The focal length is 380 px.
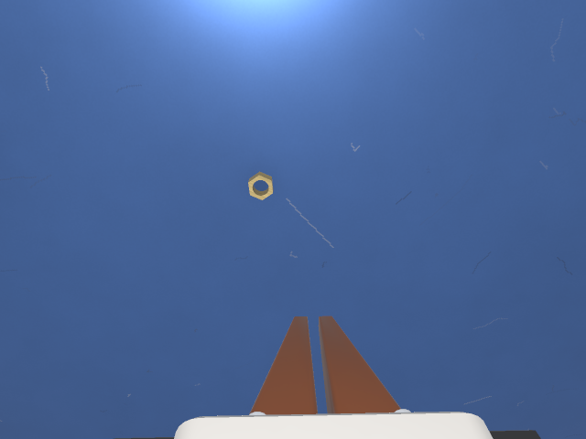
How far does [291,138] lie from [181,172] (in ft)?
0.157

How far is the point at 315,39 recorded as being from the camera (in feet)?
0.457

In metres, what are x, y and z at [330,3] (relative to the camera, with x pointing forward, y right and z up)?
(0.135, 0.013, 0.076)

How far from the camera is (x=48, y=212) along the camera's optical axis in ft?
0.544

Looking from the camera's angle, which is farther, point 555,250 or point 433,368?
point 433,368

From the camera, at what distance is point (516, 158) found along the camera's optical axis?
0.161 meters

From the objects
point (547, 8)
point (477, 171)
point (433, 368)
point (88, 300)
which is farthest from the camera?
point (433, 368)

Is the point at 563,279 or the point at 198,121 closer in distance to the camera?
the point at 198,121

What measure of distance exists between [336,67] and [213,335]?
141 mm

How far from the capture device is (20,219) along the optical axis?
167 mm

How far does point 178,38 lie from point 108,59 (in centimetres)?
2.7

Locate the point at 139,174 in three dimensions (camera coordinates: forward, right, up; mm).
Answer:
(159, -64, 19)

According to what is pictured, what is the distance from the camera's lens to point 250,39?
139mm

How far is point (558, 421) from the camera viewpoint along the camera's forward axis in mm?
233

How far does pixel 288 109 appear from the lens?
150mm

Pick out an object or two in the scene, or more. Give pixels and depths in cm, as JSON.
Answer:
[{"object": "nut", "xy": [258, 193], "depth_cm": 16.1}]

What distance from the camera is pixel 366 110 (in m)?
0.151

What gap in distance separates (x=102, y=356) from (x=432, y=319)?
0.173 m
